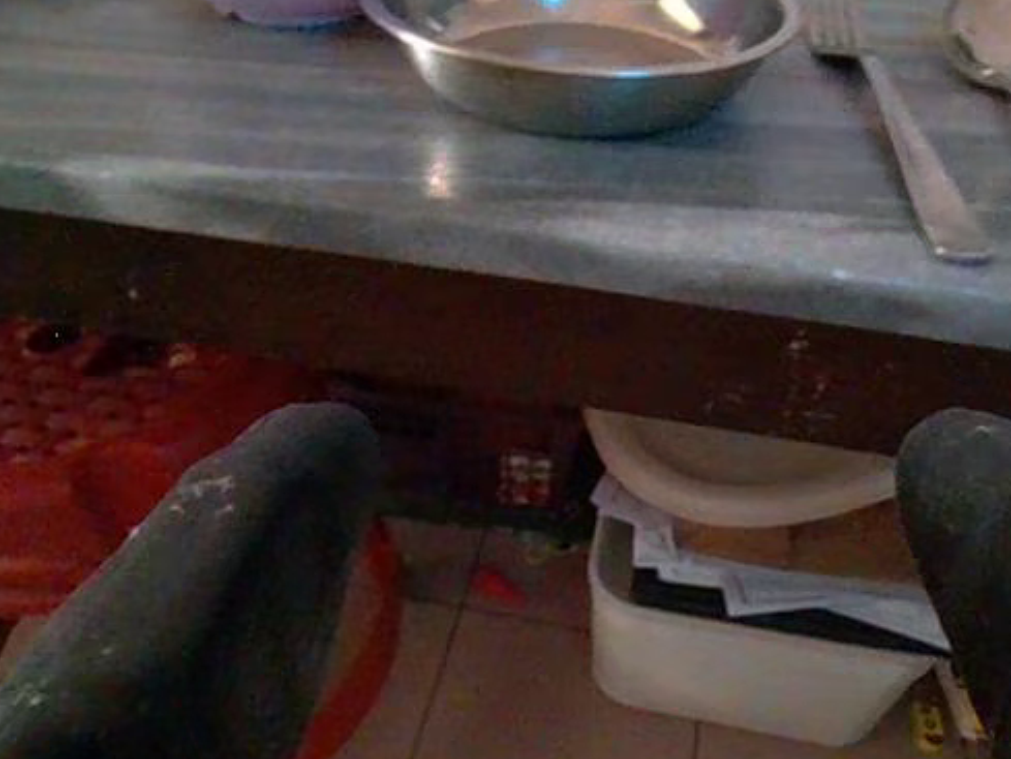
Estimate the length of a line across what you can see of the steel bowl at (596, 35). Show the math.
Real size: about 12.2 cm
Opposite edges: (393, 35), (792, 35)
Size in the image = 792 - 393 = 399 px
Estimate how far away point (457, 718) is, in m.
0.838
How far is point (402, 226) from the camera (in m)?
0.228
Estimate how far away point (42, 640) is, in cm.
6.0
